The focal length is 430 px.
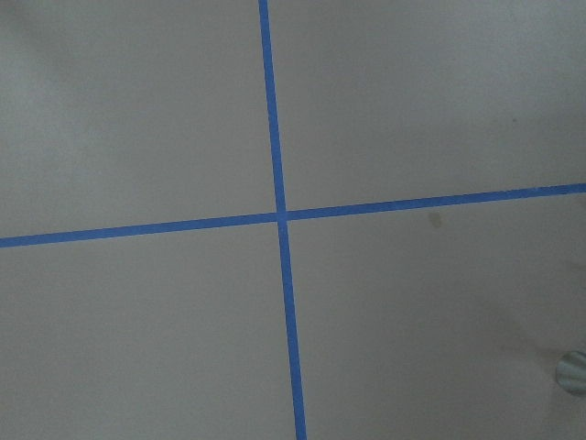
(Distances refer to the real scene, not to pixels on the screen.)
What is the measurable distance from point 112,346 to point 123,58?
312 mm

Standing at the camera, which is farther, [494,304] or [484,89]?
[484,89]

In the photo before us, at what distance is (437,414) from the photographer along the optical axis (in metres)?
0.409

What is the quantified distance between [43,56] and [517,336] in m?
0.588

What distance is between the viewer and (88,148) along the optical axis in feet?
1.506

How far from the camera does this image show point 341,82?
0.467m

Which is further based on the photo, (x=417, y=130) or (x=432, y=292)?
(x=417, y=130)

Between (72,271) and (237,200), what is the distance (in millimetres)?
184

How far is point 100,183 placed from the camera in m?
0.452

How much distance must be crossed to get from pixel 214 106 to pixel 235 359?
267 mm

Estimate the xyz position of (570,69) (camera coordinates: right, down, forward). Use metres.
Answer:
(0.304, -0.168, 0.464)

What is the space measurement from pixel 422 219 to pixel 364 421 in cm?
20.7

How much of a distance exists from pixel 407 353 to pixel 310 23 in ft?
1.212

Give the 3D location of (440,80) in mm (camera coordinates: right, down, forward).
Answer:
(161, -155, 465)

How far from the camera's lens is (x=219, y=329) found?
1.397ft

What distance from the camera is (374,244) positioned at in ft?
1.434

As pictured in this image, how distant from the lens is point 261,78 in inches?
18.45

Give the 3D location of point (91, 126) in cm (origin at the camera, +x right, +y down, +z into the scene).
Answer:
(-22.0, -10.4, 46.3)

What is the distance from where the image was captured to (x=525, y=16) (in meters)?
0.475

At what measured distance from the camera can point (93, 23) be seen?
48.3cm
